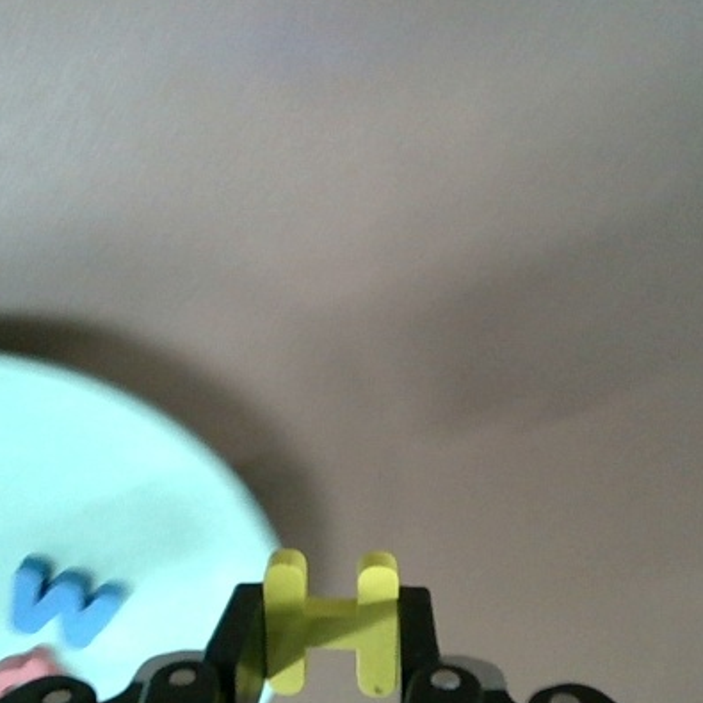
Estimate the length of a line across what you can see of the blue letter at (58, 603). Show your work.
Physical size ≈ 3.8 cm
Opposite edges: (11, 588), (111, 620)
Size in the image = √((111 - 11)² + (620 - 588)²) = 105 px
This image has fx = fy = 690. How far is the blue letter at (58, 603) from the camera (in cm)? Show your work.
Depth = focal length × physical size / size in the image = 690 × 3.8 / 105 = 25.0 cm
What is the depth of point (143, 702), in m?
0.110
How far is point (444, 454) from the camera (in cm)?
25.0
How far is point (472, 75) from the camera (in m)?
0.196
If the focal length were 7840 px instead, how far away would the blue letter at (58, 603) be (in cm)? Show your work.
Depth = focal length × physical size / size in the image = 7840 × 3.8 / 105 = 283.7 cm
